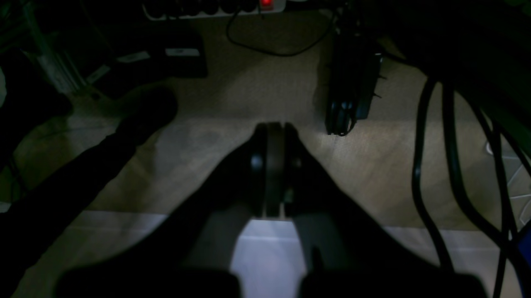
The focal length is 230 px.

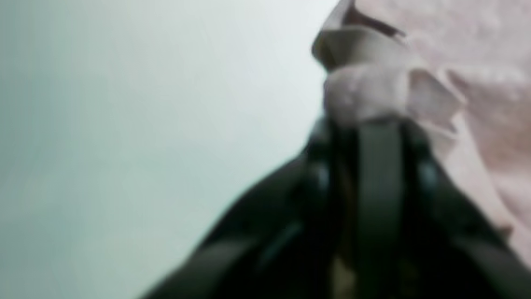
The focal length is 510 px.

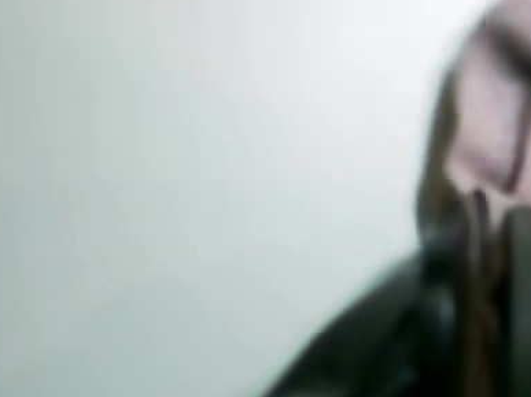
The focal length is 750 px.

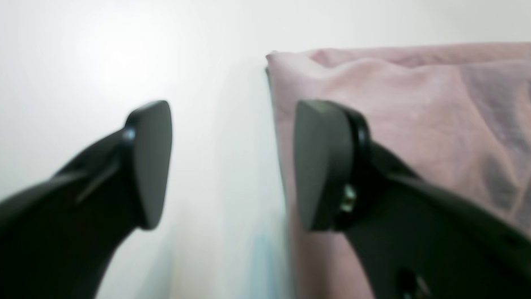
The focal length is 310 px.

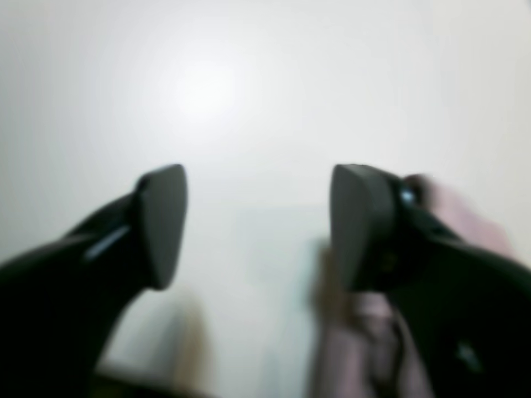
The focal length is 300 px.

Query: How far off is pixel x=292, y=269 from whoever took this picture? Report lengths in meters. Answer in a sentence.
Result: Pixel x=292, y=269 has a depth from the camera of 0.223 metres.
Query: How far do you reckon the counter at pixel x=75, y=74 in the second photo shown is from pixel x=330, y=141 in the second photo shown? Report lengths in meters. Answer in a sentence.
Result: A string stretched from the counter at pixel x=75, y=74 in the second photo shown to pixel x=330, y=141 in the second photo shown would measure 0.103 metres.
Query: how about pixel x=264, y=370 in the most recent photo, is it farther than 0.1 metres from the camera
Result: Yes
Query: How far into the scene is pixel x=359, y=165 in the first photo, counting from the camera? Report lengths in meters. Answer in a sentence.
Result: Seen from the camera, pixel x=359, y=165 in the first photo lies at a depth of 0.701 metres.
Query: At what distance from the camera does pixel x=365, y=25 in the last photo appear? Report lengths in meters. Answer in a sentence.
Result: Measured from the camera, pixel x=365, y=25 in the last photo is 0.295 metres away.
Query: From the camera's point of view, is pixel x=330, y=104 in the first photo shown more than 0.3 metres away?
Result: Yes
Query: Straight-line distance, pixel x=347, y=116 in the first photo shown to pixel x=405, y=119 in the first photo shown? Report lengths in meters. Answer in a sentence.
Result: As the crow flies, pixel x=347, y=116 in the first photo shown to pixel x=405, y=119 in the first photo shown is 0.166 metres.
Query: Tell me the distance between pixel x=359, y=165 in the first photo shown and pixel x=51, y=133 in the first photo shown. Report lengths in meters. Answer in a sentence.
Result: The real-world distance between pixel x=359, y=165 in the first photo shown and pixel x=51, y=133 in the first photo shown is approximately 1.024 metres.
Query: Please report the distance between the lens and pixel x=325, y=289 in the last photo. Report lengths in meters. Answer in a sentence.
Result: Relative to the camera, pixel x=325, y=289 in the last photo sits at a depth of 0.234 metres.
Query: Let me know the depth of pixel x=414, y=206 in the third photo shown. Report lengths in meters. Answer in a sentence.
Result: The distance between the lens and pixel x=414, y=206 in the third photo shown is 0.123 metres.
